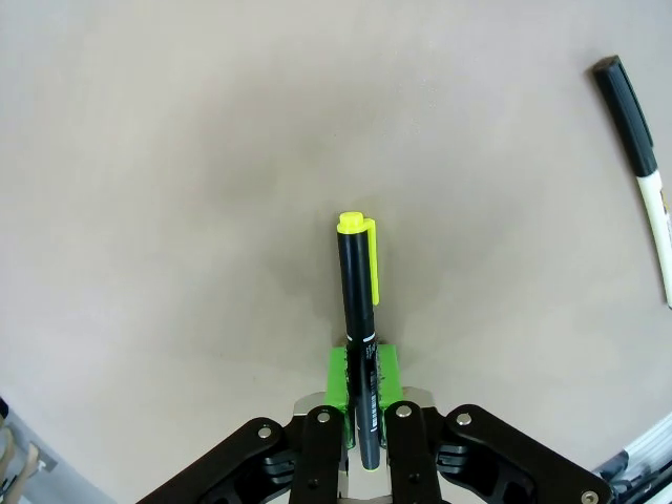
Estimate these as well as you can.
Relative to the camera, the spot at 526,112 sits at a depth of 120 mm.
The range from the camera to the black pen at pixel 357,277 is 128 mm.
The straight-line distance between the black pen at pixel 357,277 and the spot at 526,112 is 87 mm.
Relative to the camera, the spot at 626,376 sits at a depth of 168 mm.
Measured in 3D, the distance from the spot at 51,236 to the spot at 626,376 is 315 mm.
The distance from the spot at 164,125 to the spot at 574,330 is 200 mm.
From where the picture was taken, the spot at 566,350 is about 160 mm away.
